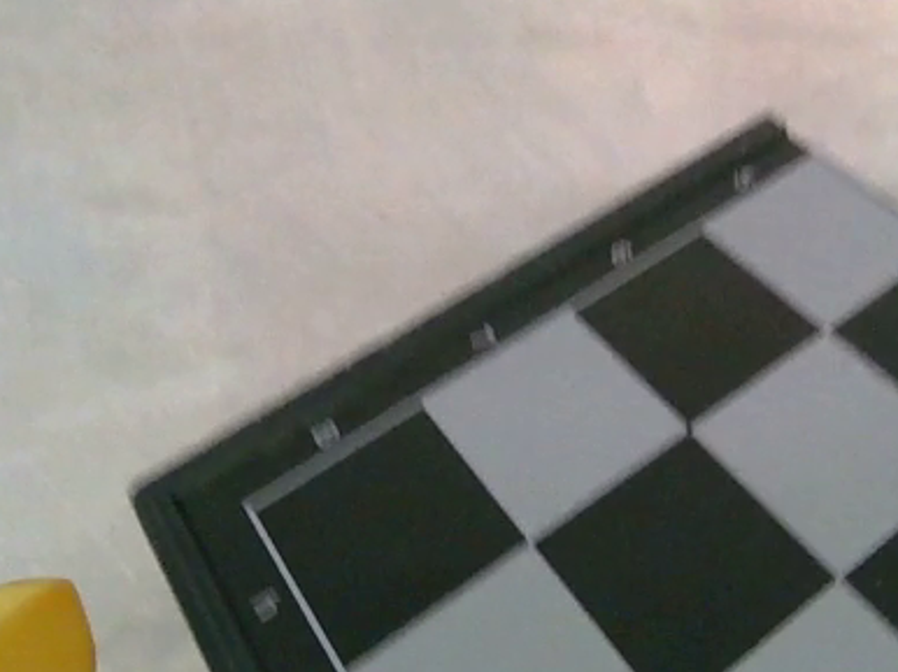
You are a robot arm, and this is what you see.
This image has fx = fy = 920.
forward distance from fingertips along the approach axis to the black-and-white chessboard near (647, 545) - 6 cm
the black-and-white chessboard L/R of the fingertips - right
